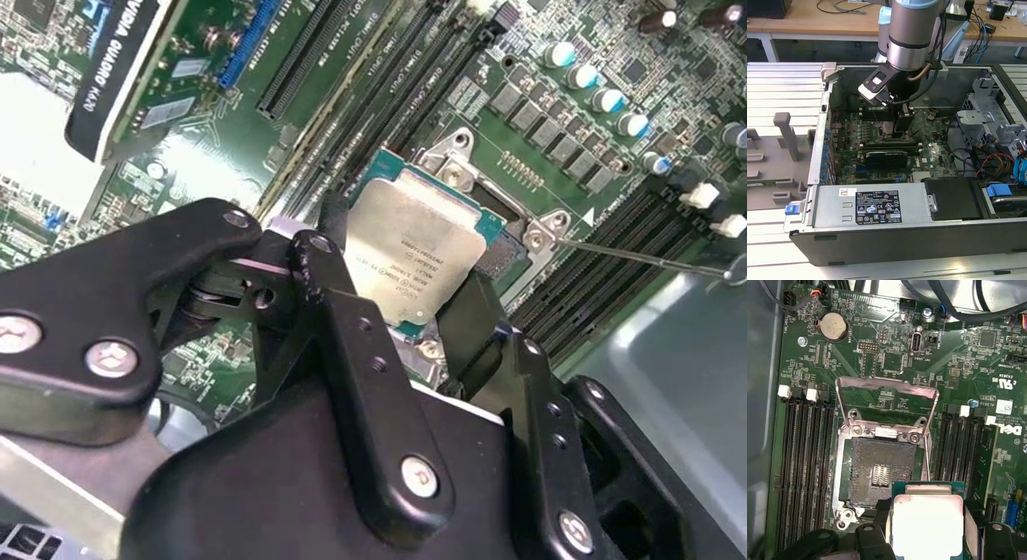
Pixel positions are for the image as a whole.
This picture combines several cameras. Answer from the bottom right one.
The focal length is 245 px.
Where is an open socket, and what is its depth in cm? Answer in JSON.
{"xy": [881, 470], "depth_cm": 20.2}
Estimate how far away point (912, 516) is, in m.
0.142
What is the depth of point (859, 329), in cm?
19.4
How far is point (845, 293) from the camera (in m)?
0.192
